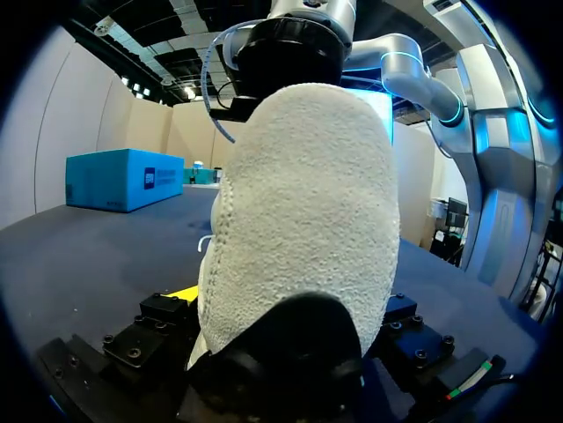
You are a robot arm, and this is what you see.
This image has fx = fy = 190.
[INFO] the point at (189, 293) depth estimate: 0.08 m
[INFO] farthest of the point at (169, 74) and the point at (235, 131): the point at (169, 74)
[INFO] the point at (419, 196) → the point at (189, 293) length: 2.98 m
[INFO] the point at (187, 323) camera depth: 0.06 m
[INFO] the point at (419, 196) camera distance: 2.17 m
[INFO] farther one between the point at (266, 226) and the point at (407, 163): the point at (407, 163)
